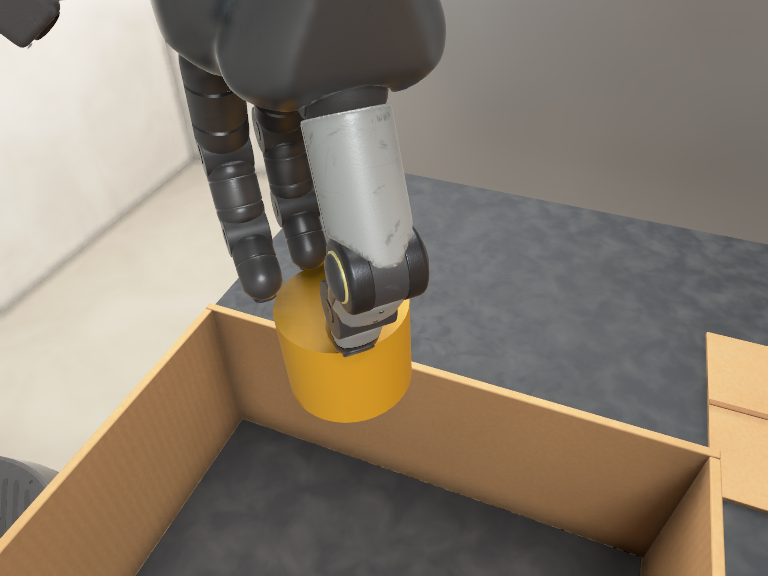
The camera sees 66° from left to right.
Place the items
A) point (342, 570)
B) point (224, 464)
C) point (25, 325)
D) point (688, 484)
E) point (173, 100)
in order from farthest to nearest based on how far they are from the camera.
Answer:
point (173, 100), point (25, 325), point (224, 464), point (342, 570), point (688, 484)

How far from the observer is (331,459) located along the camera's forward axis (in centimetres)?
76.5

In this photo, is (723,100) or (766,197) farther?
(766,197)

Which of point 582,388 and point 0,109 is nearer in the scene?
point 582,388

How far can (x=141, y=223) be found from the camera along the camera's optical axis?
8.104 feet

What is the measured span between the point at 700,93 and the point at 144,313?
1952 millimetres

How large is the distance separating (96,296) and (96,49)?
921 mm

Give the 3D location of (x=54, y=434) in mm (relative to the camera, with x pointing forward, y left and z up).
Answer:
(1693, 952, -423)

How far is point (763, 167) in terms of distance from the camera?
185.1 centimetres

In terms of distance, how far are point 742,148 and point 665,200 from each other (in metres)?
0.280

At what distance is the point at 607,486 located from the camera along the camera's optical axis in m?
0.614

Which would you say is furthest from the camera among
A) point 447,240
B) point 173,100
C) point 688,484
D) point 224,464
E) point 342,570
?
point 173,100

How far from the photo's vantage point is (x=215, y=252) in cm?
232.0

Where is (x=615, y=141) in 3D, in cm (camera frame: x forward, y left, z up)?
(197.2, -77.9, 49.3)

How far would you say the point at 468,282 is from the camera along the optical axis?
1.043 m

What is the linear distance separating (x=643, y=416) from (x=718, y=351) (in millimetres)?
190

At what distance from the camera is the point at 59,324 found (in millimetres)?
2027

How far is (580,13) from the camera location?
1.768 meters

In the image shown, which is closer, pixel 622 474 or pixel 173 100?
pixel 622 474

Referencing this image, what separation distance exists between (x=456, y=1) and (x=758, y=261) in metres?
1.264

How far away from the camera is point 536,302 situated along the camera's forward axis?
1.003m

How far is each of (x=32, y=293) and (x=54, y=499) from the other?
192.2 centimetres

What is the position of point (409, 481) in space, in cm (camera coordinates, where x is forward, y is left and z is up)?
(74.0, -3.2, -24.4)
